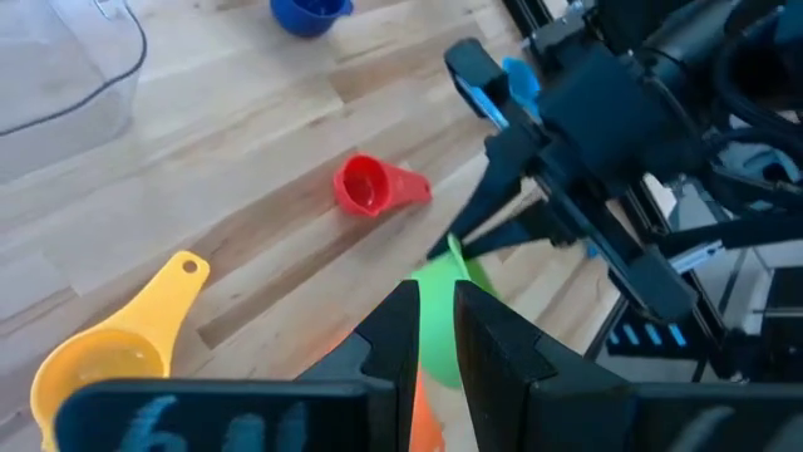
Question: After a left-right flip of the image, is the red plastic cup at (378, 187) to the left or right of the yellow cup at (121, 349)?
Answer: Left.

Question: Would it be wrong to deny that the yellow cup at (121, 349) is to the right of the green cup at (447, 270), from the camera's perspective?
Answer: No.

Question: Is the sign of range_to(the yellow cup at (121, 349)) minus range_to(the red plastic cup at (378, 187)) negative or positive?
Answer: Negative.

